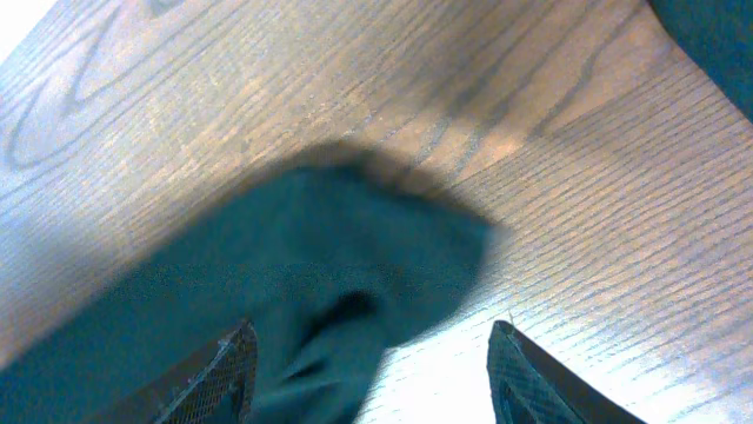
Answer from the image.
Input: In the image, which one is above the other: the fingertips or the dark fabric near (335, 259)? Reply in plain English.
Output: In the image, the dark fabric near (335, 259) is above the fingertips.
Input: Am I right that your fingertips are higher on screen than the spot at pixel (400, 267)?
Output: No.
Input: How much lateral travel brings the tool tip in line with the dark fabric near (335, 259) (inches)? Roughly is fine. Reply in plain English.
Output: Lining my fingers up with the dark fabric near (335, 259) takes a sideways move of 1 inch left.
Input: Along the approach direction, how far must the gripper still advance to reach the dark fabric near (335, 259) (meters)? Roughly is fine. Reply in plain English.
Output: Depth-wise, along the approach, the dark fabric near (335, 259) lies in front of the fingers by 0.14 meters.
